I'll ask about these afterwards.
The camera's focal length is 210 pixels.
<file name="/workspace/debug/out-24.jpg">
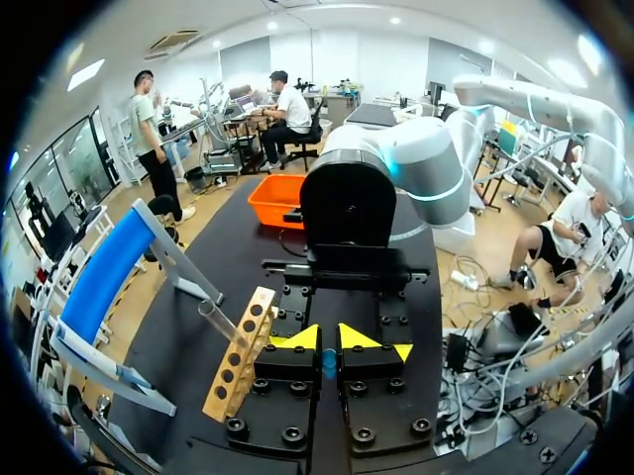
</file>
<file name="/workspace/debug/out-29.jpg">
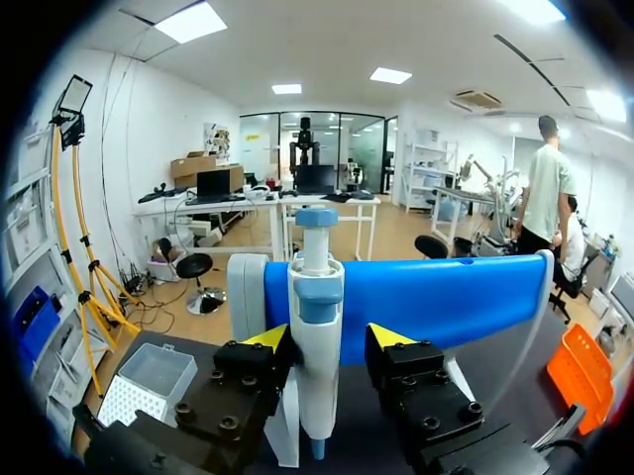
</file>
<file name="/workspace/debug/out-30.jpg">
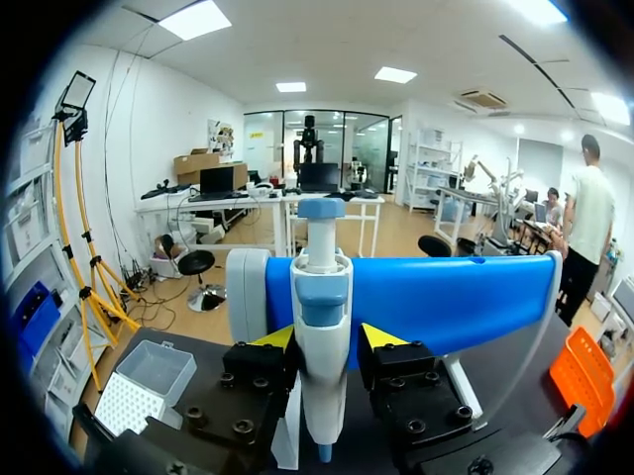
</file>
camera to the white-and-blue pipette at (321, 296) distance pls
0.07 m
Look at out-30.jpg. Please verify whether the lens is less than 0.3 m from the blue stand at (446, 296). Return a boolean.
true
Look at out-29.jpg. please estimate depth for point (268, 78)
2.81 m
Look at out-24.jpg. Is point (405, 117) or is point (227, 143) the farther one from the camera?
point (227, 143)
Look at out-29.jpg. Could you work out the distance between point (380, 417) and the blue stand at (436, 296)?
0.25 m
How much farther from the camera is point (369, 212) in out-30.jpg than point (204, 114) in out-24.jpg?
1.97 m
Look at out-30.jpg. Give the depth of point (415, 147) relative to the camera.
3.75 m
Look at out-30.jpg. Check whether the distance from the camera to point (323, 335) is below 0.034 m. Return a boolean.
false
